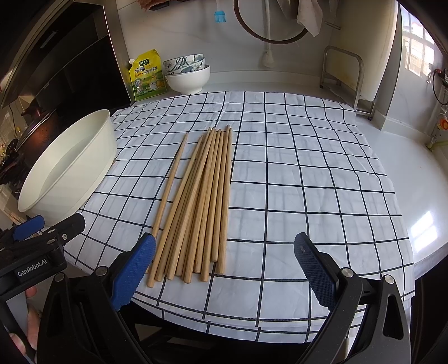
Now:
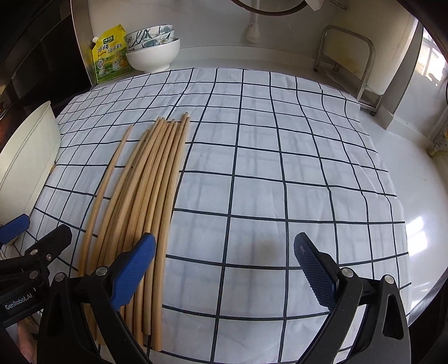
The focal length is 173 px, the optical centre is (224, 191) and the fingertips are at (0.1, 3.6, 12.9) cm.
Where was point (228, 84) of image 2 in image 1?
[254, 104]
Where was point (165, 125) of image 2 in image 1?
[215, 133]
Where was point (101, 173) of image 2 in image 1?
[168, 164]
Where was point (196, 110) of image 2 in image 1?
[234, 123]
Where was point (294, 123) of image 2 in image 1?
[304, 130]
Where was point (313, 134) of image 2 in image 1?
[318, 137]
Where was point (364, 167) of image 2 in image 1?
[358, 156]
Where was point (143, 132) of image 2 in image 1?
[199, 137]
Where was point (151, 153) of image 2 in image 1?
[210, 149]
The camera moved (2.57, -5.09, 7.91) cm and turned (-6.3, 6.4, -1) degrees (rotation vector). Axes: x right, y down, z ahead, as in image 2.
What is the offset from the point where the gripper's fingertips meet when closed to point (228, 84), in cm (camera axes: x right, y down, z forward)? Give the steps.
In image 1: (254, 104)
Lens distortion: too large to triangulate
Depth by eye ≈ 24.8 cm
Right of the camera ≈ 0.6 cm
Down from the camera ≈ -17.7 cm
From the fingertips = (right, down, depth) - fingertips = (0.6, -17.7, 24.8) - (0.1, 3.6, 12.9) = (0.5, -21.3, 11.9) cm
Would the fingertips close on that exact spot? no
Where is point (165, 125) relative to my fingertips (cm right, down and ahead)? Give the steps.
In image 1: (215, 133)
Lens distortion: too large to triangulate
Depth by eye ≈ 18.5 cm
Right of the camera ≈ -7.0 cm
Down from the camera ≈ -7.8 cm
From the fingertips = (right, down, depth) - fingertips = (-7.0, -7.8, 18.5) - (0.1, 3.6, 12.9) = (-7.1, -11.4, 5.6) cm
Would the fingertips close on that exact spot? no
